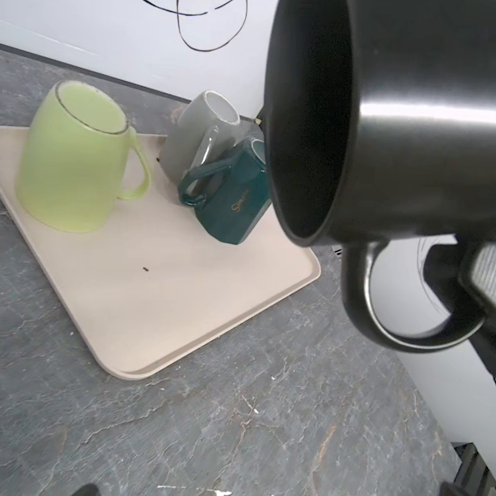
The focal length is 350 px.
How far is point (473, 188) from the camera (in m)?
0.104
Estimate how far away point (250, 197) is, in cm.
42.2
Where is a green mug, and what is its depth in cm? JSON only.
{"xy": [72, 162], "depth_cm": 28.5}
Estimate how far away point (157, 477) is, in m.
0.280
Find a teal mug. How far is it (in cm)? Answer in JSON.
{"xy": [236, 200], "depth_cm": 42.4}
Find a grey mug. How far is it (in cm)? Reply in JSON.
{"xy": [198, 131], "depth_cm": 41.7}
